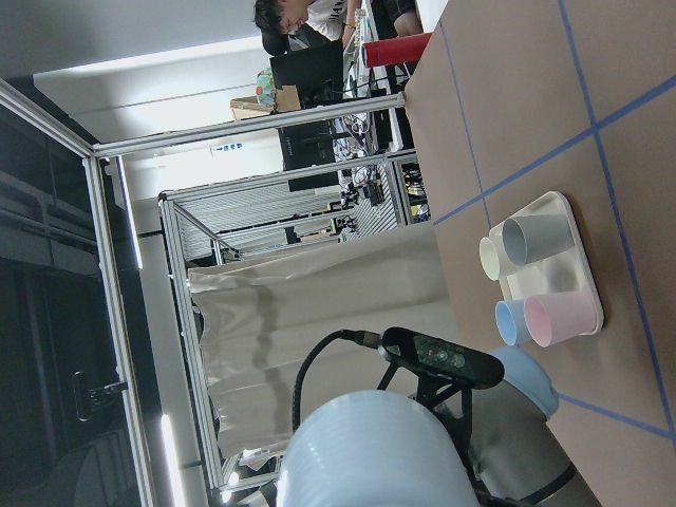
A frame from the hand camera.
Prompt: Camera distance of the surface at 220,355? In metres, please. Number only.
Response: 1.90

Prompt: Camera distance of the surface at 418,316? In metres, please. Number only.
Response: 1.95

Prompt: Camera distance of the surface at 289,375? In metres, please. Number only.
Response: 1.92

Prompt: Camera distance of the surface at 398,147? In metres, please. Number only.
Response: 2.04

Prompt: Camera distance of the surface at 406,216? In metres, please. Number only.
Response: 2.05

